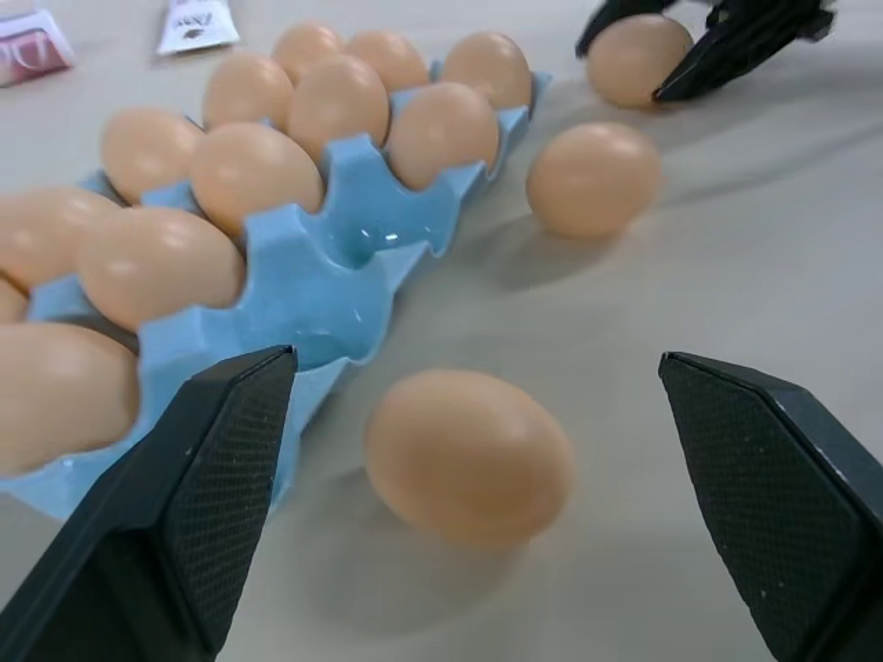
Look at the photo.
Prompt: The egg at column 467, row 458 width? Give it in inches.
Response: 1.8

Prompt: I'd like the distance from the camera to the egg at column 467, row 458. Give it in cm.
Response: 11.2

